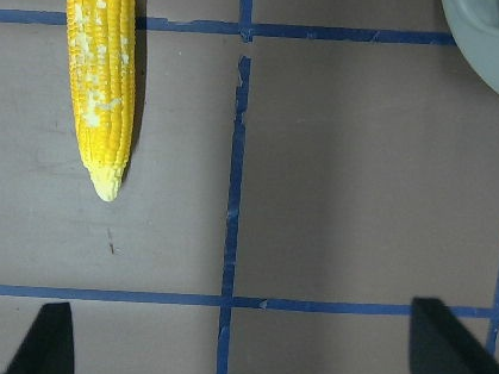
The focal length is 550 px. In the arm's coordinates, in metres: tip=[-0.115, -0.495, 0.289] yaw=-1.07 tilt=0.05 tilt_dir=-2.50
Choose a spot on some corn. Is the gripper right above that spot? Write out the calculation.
Corn: at (103, 78)
Where the gripper would land: (208, 126)
Gap right in the image ≈ -0.078 m
Gap up in the image ≈ 0.047 m
Image right, in the arm's axes = (cos(yaw), sin(yaw)) = (cos(-1.07), sin(-1.07)) = (0.480, -0.877)
Image up, in the arm's axes = (-sin(yaw), cos(yaw)) = (0.877, 0.480)
Move = gap right · image right + gap up · image up = -0.078 · (0.480, -0.877) + 0.047 · (0.877, 0.480) = (0.004, 0.091) m
Target = tip + move = (-0.115, -0.495) + (0.004, 0.091) = (-0.111, -0.404) m
Length of the move = √(0.004² + 0.091²) = 0.091 m
Lined up (within 0.02 m)? 0.091 ≥ 0.02, so no
